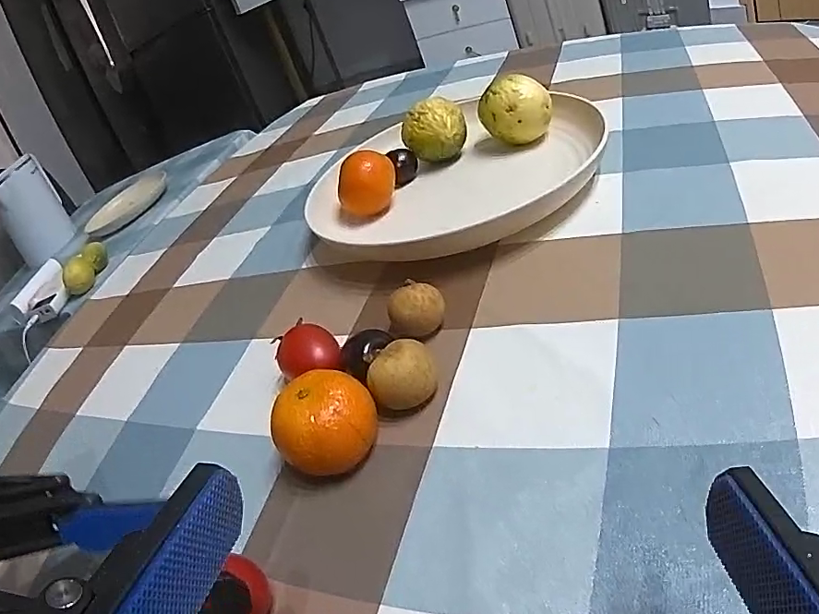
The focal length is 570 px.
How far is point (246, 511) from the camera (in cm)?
20.8
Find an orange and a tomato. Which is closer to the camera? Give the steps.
Orange: at (321, 426), depth ≈ 19.4 cm
Tomato: at (307, 346), depth ≈ 24.1 cm
Depths: 19.4 < 24.1
Closer: orange
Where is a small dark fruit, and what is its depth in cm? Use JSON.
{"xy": [363, 346], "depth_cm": 23.4}
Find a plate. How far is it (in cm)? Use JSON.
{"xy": [148, 187], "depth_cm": 94.3}
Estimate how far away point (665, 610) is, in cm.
13.8
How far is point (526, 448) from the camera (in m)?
0.197
